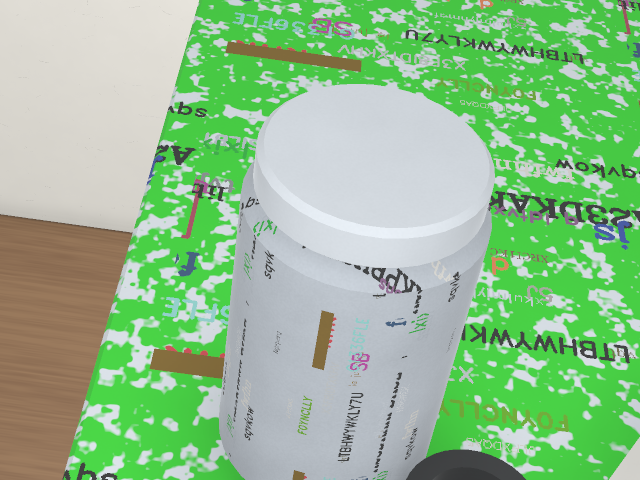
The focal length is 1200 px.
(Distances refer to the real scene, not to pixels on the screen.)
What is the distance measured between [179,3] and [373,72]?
949 millimetres

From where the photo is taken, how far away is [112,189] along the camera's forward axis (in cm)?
172.5

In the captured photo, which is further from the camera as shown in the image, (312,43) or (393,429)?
(312,43)

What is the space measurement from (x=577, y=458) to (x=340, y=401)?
0.121 metres

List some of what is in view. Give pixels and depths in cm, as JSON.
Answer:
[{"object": "jar", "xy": [351, 283], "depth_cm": 33.1}]

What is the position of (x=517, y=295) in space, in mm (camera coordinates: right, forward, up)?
(82, 500, -23)

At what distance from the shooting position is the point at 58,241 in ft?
5.749

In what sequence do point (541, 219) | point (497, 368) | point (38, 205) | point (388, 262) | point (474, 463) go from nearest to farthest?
point (388, 262)
point (474, 463)
point (497, 368)
point (541, 219)
point (38, 205)

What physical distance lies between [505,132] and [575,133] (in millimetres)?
36

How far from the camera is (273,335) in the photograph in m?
0.356

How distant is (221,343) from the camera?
46.1 centimetres

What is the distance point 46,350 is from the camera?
5.245ft

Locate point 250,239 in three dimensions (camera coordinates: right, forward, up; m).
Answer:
(-0.020, 0.347, 0.000)

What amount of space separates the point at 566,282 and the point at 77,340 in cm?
119.5

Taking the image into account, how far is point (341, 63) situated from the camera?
0.609 metres

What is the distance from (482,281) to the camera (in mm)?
504

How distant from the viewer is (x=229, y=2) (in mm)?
639

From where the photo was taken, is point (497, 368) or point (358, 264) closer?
point (358, 264)
